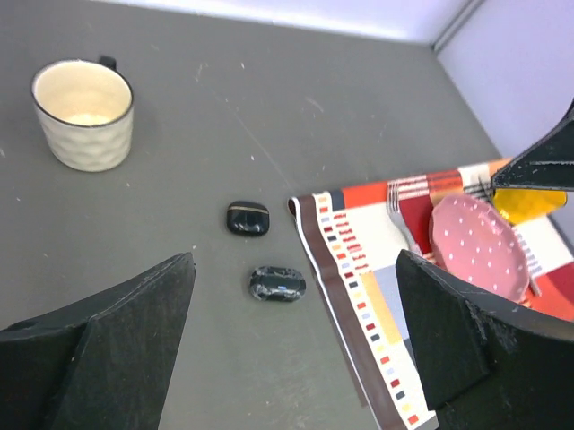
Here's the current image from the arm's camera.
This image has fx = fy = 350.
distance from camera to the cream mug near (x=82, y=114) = 15.3in.
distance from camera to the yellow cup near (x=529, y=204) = 24.0in.
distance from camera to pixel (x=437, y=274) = 4.5in.
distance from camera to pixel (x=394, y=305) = 18.5in.
